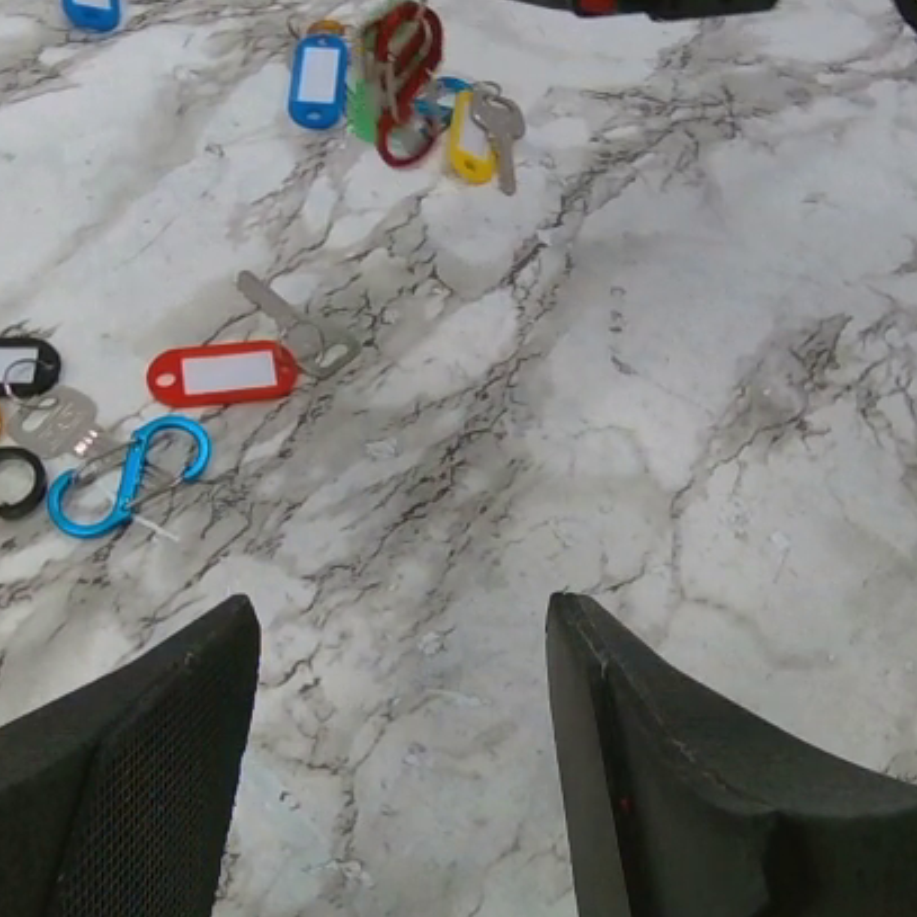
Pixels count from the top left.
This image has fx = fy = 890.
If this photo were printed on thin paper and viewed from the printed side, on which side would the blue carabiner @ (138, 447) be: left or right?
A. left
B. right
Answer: A
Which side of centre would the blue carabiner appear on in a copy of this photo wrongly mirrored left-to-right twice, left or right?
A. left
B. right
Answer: A
